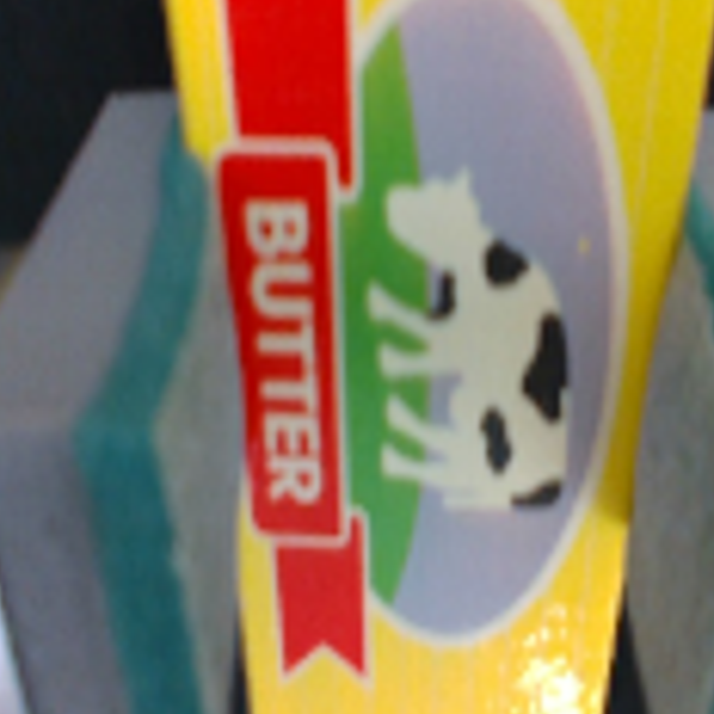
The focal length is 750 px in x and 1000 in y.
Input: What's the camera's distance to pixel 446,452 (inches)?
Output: About 3.0 in.
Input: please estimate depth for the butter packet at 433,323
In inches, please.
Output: About 2.8 in.
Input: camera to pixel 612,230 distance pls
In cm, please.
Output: About 6.7 cm.
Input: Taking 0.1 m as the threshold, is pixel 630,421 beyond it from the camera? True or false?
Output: False.
